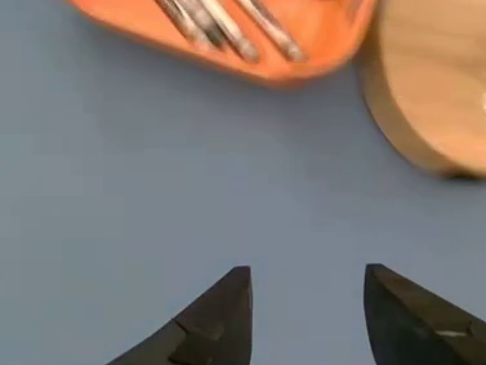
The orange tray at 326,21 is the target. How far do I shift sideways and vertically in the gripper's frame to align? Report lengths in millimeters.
right by 21mm, up by 78mm
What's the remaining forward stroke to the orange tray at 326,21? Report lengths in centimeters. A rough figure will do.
approx. 16cm
